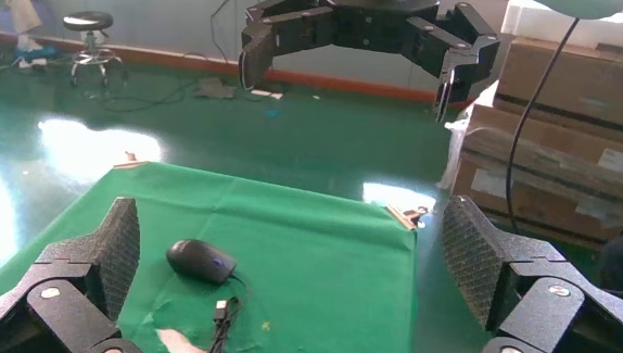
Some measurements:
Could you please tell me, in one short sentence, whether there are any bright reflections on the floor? Yes, bright patches of light are reflected on the shiny green floor.
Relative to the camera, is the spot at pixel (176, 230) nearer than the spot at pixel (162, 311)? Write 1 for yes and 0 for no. 0
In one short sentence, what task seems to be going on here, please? A robot seems to be getting ready to handle a computer mouse and its cable.
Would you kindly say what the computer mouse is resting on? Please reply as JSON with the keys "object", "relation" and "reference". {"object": "computer mouse", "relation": "on", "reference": "green cloth"}
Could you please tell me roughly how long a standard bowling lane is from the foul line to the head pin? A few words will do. About 18 metres (60 feet)
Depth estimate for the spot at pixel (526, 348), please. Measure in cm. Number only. 9.0
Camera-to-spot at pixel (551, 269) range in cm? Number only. 12.1
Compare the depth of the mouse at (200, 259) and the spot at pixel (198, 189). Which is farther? spot at pixel (198, 189)
